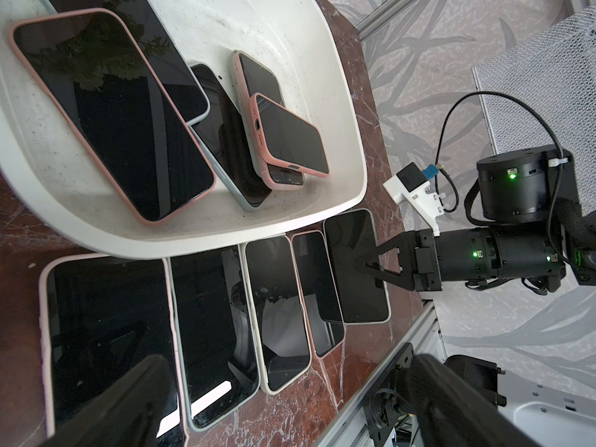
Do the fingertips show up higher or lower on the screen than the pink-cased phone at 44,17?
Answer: In the image, the fingertips appear lower than the pink-cased phone at 44,17.
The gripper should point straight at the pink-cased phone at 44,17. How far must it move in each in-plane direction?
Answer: The move is 6.5 inches left and 5.0 inches up.
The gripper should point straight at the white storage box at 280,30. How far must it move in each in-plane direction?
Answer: The move is 0.4 inches left and 6.2 inches up.
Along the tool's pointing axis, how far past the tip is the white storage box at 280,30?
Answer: About 14.9 inches.
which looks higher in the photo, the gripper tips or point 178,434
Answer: The gripper tips are higher in the photo.
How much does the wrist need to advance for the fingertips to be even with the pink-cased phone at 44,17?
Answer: 5.9 inches in the pointing direction.
